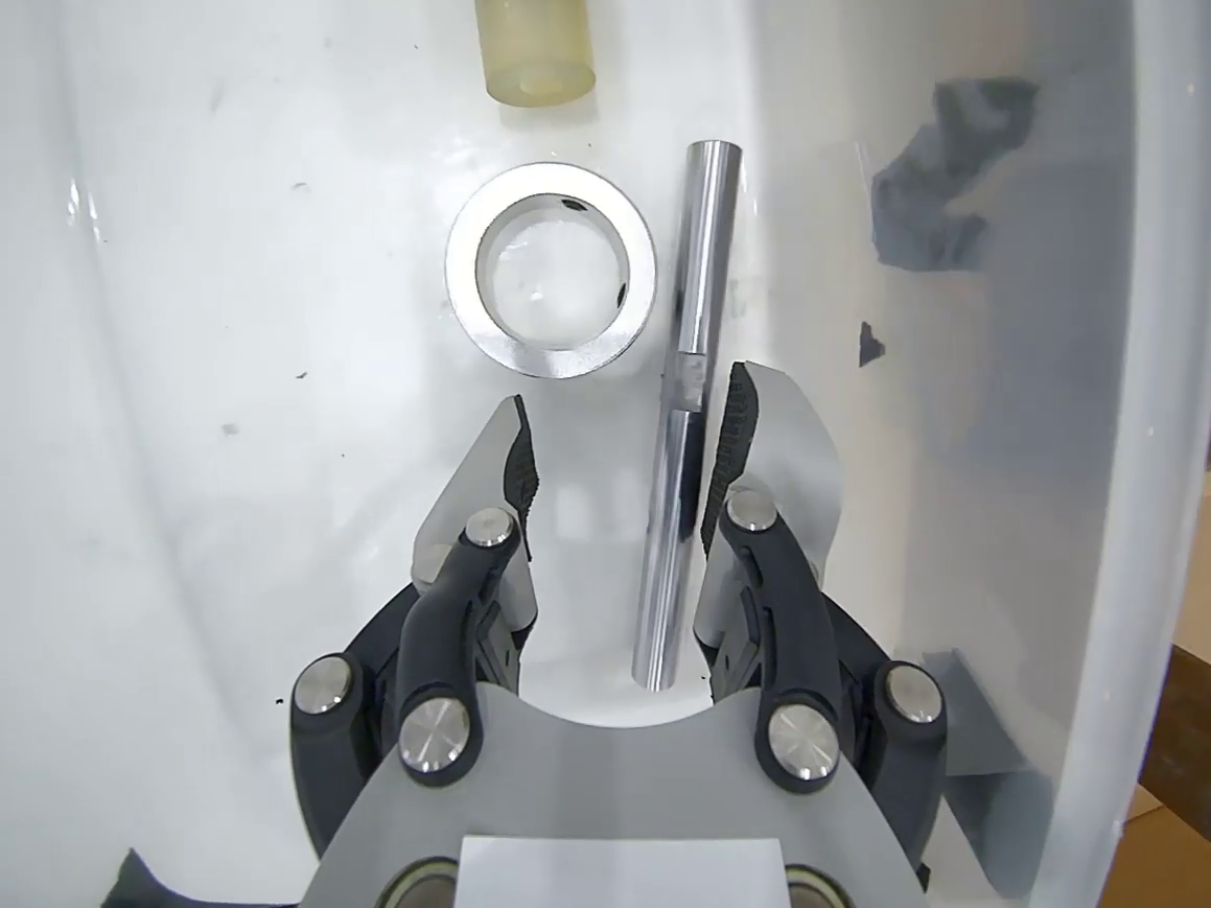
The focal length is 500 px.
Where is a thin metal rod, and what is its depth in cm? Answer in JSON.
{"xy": [713, 162], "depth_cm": 12.1}
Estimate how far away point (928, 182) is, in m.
0.082
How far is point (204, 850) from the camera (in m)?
0.150
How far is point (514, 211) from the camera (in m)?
0.123
